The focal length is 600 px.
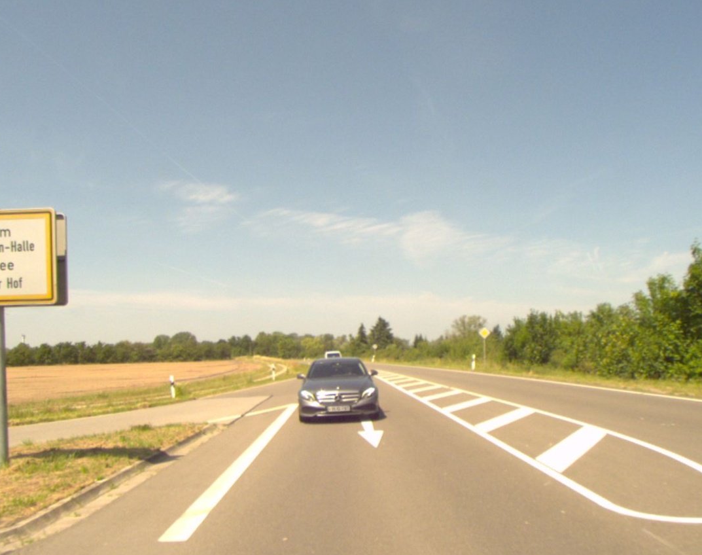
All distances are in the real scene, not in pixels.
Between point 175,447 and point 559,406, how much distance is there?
1004 centimetres

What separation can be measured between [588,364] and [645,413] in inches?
610

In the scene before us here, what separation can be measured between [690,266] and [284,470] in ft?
75.8

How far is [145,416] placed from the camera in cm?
1806

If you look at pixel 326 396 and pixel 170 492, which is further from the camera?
pixel 326 396

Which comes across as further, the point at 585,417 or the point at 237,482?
the point at 585,417

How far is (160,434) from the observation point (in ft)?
39.3

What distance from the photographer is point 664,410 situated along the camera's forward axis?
45.2 ft

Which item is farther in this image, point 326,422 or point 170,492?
point 326,422

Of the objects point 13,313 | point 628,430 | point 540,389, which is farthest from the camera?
point 540,389

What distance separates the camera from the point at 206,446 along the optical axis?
37.3ft

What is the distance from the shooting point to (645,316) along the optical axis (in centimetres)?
2614

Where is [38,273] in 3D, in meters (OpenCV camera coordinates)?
(-4.10, -0.03, 7.71)

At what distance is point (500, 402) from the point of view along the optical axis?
17.1 metres

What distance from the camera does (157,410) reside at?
19.8m

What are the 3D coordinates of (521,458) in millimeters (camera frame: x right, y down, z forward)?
(2526, 2720, 8691)

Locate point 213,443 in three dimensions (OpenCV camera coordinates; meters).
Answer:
(-2.75, 3.32, 11.40)

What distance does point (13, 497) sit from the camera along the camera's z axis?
6.69 metres

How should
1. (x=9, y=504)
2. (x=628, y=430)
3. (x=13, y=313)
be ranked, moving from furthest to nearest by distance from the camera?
(x=628, y=430), (x=13, y=313), (x=9, y=504)

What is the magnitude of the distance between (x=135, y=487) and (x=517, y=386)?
18048 millimetres

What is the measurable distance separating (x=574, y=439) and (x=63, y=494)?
8.08 m

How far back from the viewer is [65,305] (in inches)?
319

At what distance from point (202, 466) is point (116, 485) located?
160cm
